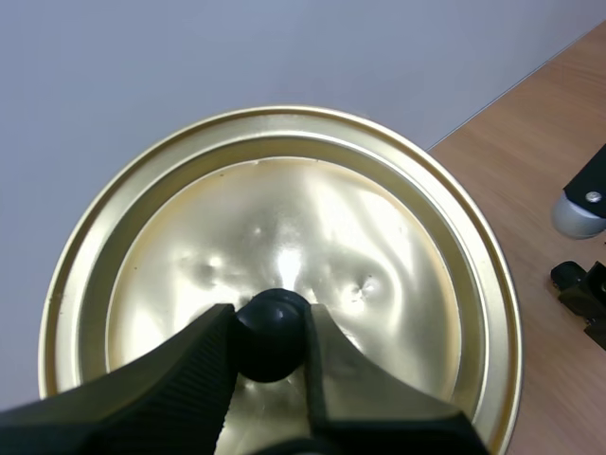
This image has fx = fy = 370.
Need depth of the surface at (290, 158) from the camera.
15.5 centimeters
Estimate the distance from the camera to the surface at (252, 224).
15.0 centimeters
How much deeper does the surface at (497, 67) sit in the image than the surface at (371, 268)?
33.7 centimeters
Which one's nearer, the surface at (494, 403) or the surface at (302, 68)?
the surface at (494, 403)
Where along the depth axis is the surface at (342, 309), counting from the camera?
14.2 centimeters
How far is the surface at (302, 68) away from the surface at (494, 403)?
29.5 centimeters
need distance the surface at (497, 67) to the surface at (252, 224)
47.7 centimeters
